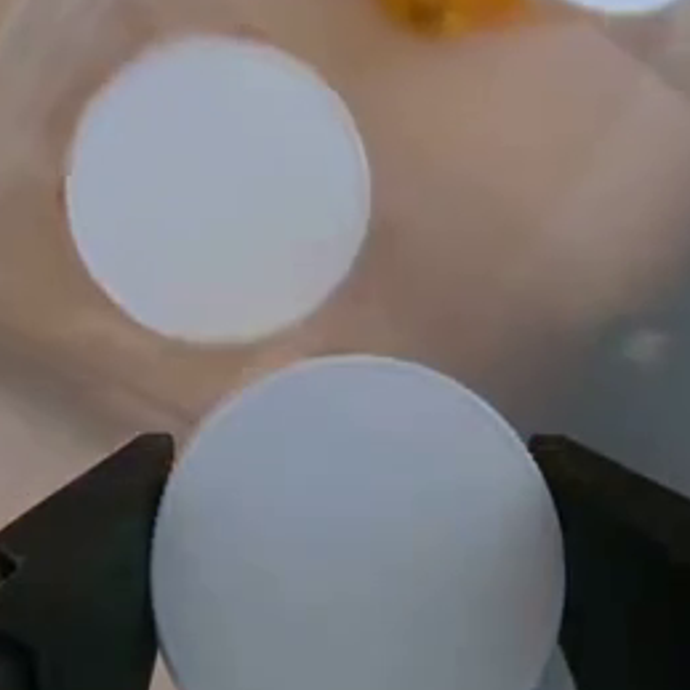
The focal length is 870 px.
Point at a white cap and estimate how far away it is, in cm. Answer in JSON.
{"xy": [217, 171], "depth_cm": 12.5}
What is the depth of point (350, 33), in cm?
19.5
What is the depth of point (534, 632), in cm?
8.6
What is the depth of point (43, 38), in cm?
18.2
